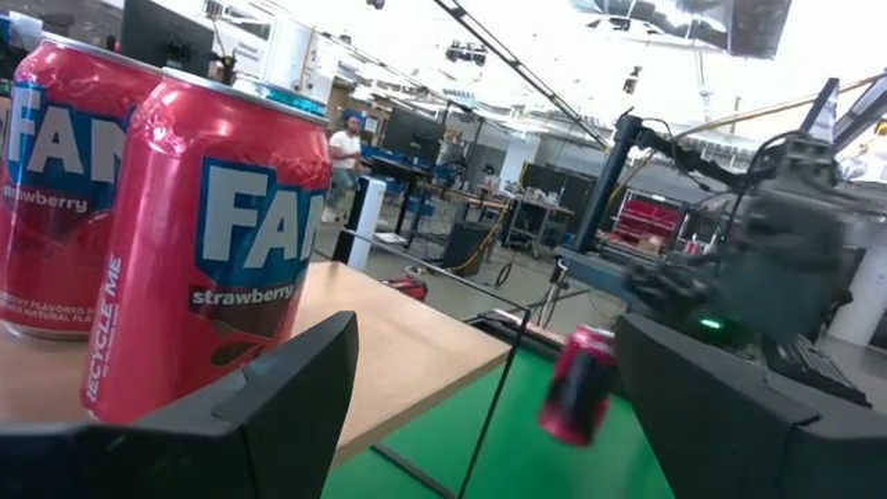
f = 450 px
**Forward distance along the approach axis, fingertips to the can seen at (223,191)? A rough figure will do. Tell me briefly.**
The can seen at (223,191) is 30 millimetres ahead.

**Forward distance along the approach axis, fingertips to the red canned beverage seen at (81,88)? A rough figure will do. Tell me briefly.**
The red canned beverage seen at (81,88) is 81 millimetres ahead.

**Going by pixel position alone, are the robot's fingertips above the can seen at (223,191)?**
No.

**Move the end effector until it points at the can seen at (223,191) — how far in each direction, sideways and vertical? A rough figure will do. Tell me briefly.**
Move 75 millimetres left and 28 millimetres up.

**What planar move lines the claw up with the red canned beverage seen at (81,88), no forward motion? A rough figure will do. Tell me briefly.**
Translate 148 millimetres left and 57 millimetres up.

